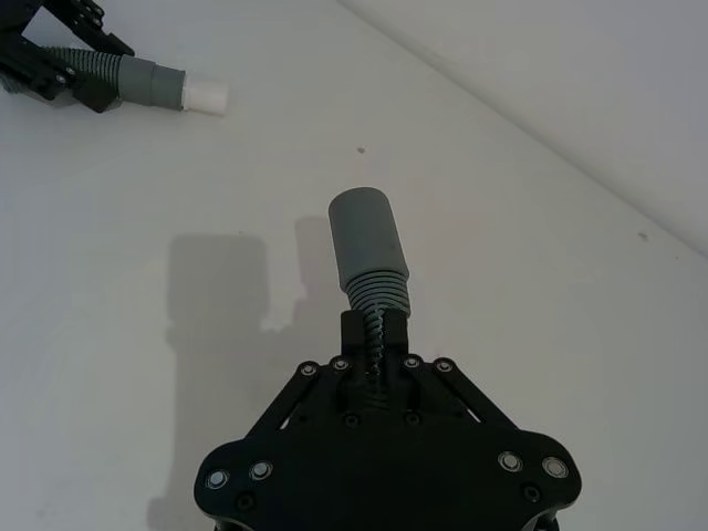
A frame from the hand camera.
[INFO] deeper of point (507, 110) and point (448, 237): point (507, 110)
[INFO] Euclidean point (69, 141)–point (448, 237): 26.3 cm
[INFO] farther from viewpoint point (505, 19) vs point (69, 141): point (505, 19)
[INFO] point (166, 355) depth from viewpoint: 23.6 cm
